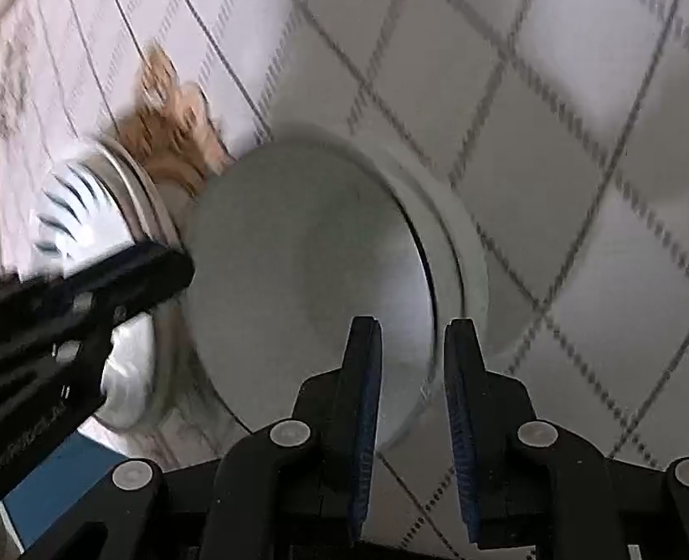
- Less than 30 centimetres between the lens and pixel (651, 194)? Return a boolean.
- true
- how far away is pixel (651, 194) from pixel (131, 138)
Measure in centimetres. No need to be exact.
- 32 centimetres
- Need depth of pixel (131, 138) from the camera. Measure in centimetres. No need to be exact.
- 33 centimetres
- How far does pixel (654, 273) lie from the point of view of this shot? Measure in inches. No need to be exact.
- 7 inches
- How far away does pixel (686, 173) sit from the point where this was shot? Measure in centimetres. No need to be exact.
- 15 centimetres
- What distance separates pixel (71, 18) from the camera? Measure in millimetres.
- 379 millimetres
